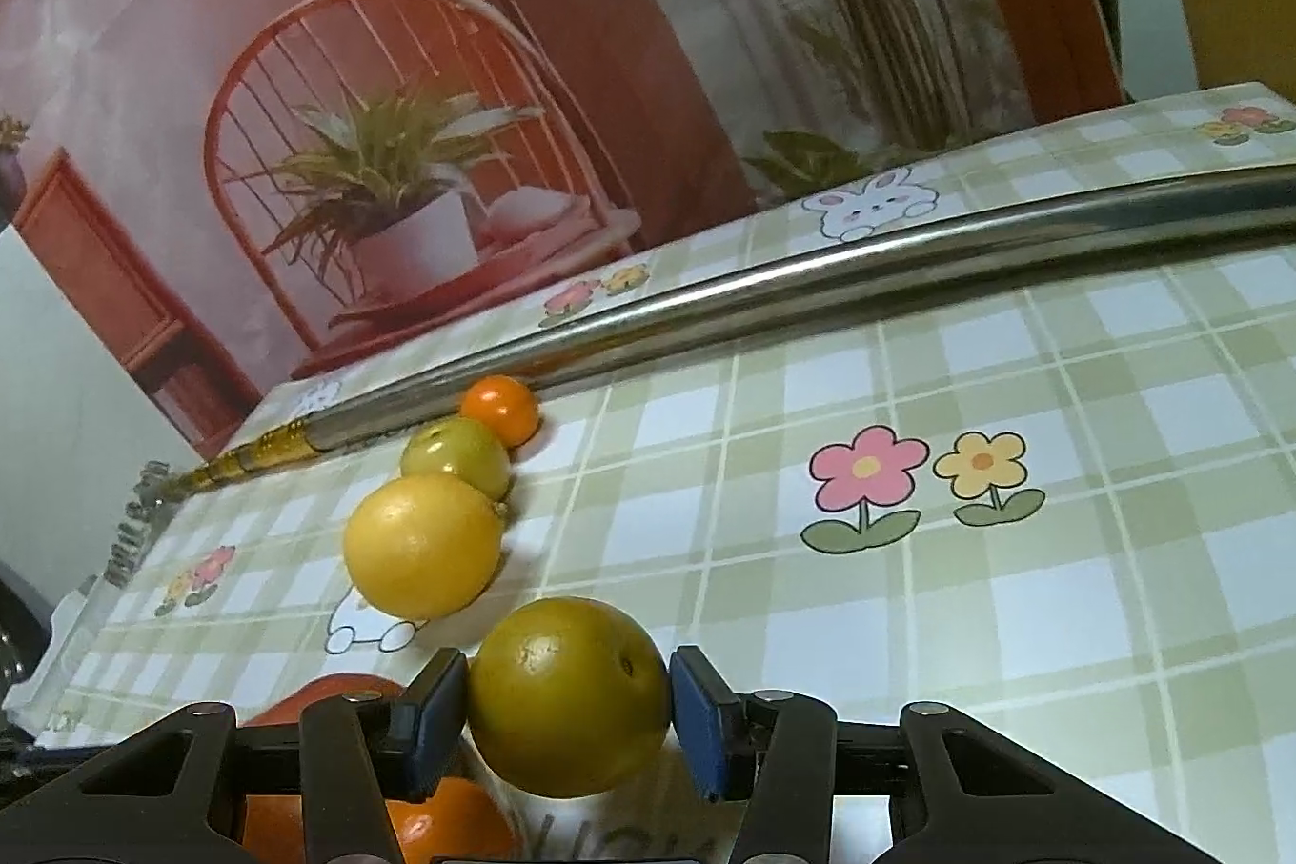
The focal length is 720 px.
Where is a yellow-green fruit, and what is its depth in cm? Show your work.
Pixel: (455, 444)
Edges: (410, 439), (510, 468)
Size in pixels = sqrt((510 - 410)**2 + (468 - 439)**2) = 104 px
Real size ~ 4.6 cm
Distance = focal length * real size / size in pixels = 720 * 4.6 / 104 = 31.8 cm
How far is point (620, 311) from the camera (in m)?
0.338
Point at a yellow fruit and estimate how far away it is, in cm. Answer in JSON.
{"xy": [566, 680], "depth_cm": 12.4}
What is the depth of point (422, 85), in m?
0.581
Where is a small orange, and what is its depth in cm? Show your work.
Pixel: (503, 405)
Edges: (473, 385), (535, 430)
Size in pixels = sqrt((535 - 473)**2 + (430 - 385)**2) = 77 px
Real size ~ 3.8 cm
Distance = focal length * real size / size in pixels = 720 * 3.8 / 77 = 35.5 cm
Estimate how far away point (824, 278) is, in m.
0.280
